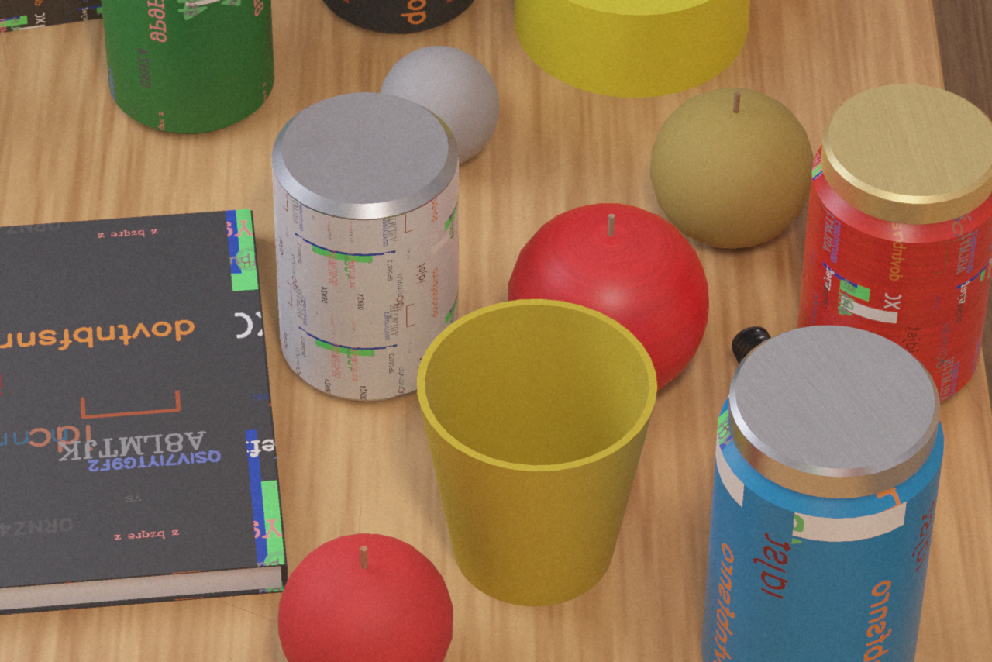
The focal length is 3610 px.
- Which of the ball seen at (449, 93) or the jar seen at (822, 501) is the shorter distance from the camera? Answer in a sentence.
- Of the ball seen at (449, 93) and the jar seen at (822, 501), the lower depth value goes to the jar.
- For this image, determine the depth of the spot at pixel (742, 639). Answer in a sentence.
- The z-distance from the camera to the spot at pixel (742, 639) is 1.33 metres.
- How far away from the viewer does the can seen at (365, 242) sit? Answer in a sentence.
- Measured from the camera, the can seen at (365, 242) is 1.41 metres away.
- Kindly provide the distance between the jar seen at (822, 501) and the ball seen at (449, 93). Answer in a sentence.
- The distance separating the jar seen at (822, 501) and the ball seen at (449, 93) is roughly 0.35 metres.
